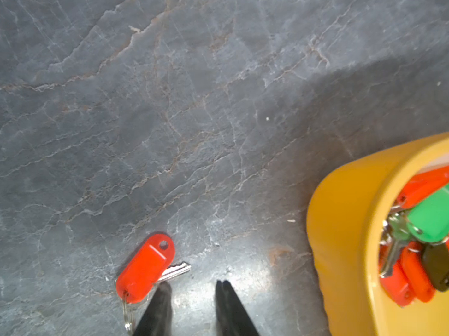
The side offset from the fingertips to the red-tagged key at 154,258 works out to 2.7 cm to the left.
To center the green tag at 442,209 on the tool axis, the gripper moves 16.9 cm to the right and 0.1 cm up.
The fingertips would draw level with the black-tagged key at 438,264 after a forward move of 4.3 cm.
Horizontally, the black-tagged key at 438,264 is offset from the gripper to the right.
Ignoring sideways offset, the red-tagged key at 154,258 is ahead of the fingertips along the gripper's axis by 4.2 cm.
